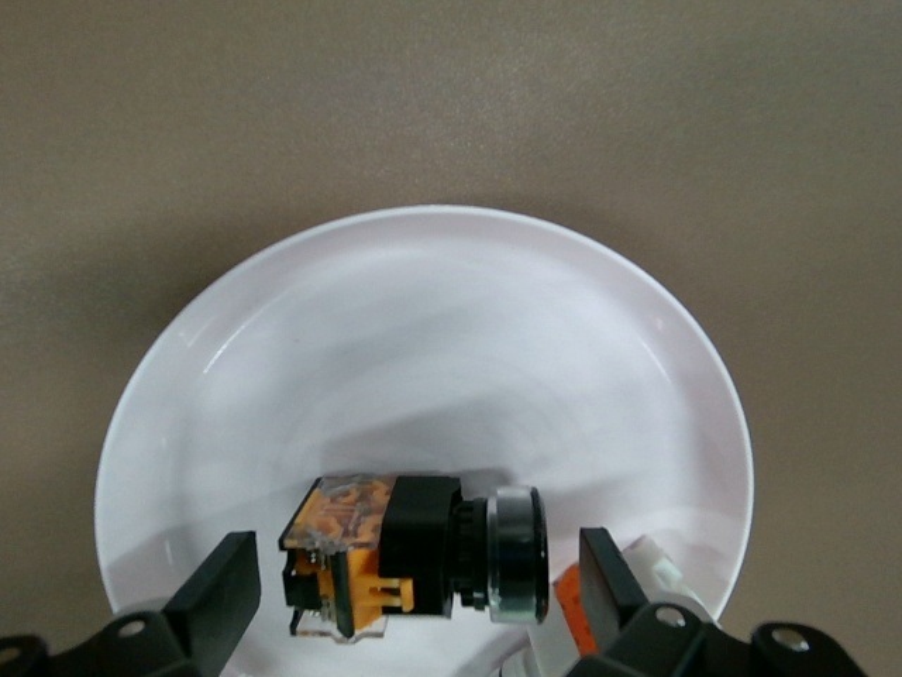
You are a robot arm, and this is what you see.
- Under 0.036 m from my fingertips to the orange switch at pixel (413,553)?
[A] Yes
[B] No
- A
